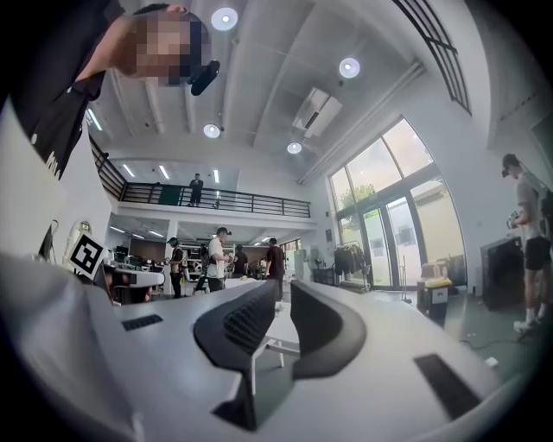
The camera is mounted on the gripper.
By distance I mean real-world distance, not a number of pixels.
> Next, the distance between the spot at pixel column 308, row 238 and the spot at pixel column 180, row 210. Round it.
538 centimetres
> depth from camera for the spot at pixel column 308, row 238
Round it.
606 centimetres
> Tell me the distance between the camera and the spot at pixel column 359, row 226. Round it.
392 centimetres
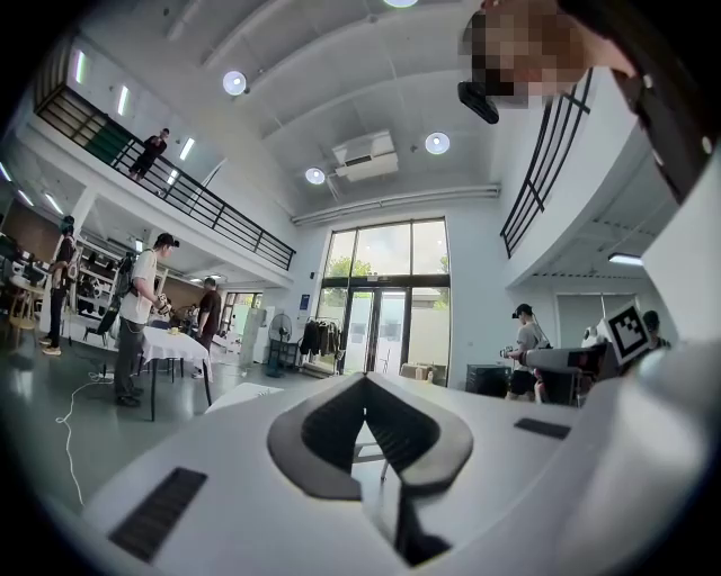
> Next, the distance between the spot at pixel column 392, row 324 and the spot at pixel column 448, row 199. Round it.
366 centimetres
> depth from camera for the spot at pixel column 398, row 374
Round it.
363 centimetres
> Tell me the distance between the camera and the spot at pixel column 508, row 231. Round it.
309 centimetres
